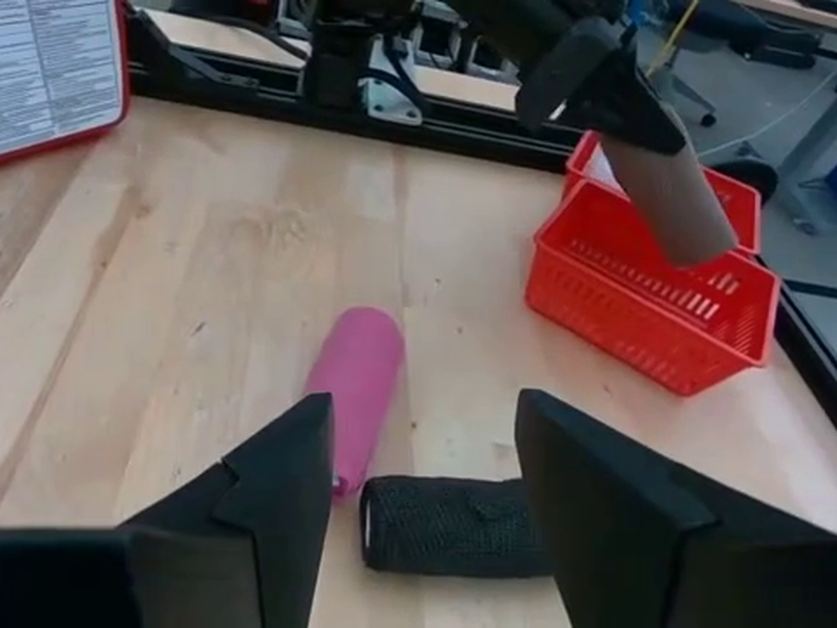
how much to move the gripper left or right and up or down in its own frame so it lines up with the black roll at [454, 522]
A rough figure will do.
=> Right 25 mm; down 111 mm.
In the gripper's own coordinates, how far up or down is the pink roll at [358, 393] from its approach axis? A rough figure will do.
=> Down 77 mm.
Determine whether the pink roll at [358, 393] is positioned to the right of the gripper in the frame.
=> No.
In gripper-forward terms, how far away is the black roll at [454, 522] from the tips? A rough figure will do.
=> 101 mm.
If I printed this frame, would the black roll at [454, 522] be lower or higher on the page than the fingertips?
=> Lower.
